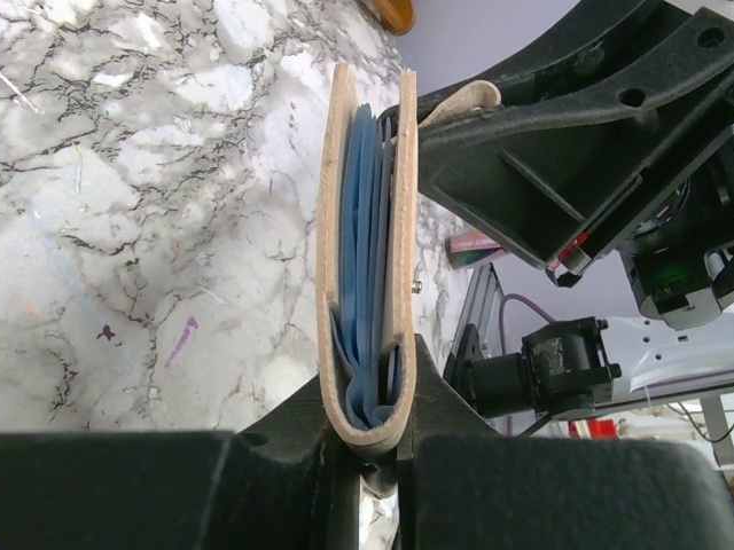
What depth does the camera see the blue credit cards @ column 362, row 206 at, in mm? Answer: Roughly 93 millimetres
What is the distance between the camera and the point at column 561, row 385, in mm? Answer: Roughly 443 millimetres
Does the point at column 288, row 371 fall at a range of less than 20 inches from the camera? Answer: Yes
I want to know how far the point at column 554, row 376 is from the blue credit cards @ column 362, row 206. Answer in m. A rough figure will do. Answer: Roughly 0.41 metres
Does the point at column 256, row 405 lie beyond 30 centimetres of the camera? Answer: No
